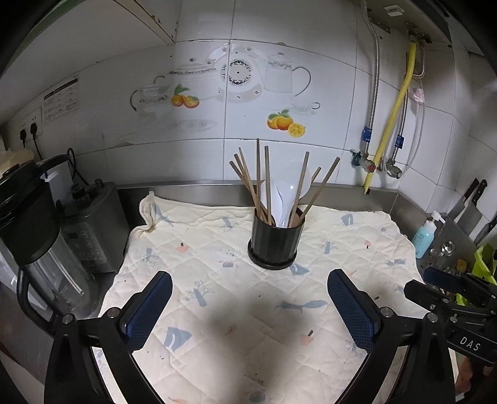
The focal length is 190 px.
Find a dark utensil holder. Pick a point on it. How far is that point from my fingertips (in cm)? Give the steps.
Where the fingertips would meet: pixel (248, 265), depth ≈ 13.1 cm
Dark utensil holder: pixel (271, 247), depth ≈ 36.5 cm
Ahead = object depth - fingertip depth = 36.5 - 13.1 = 23.4 cm
Right of the fingertips ≈ 4.5 cm
Down from the fingertips ≈ 2.7 cm
Straight-line distance = √(ahead² + right² + down²) = √(23.4² + 4.5² + 2.7²) = 24.0 cm
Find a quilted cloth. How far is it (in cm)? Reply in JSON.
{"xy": [240, 331], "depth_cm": 27.3}
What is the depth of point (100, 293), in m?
0.288
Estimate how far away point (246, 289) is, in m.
0.347
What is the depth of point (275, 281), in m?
0.368
